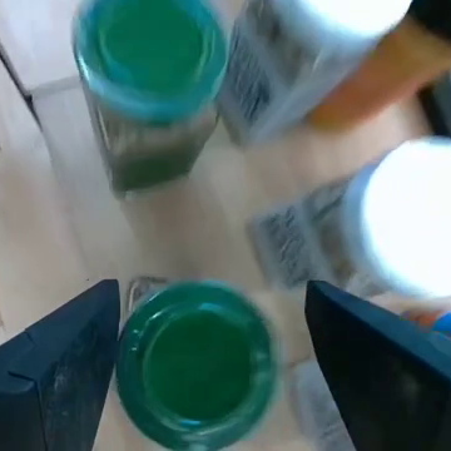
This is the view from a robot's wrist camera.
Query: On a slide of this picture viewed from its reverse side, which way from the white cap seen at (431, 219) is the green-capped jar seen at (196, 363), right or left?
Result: right
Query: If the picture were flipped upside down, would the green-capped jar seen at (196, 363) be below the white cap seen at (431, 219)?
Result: no
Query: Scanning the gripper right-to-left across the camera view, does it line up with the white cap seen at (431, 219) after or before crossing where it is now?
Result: before
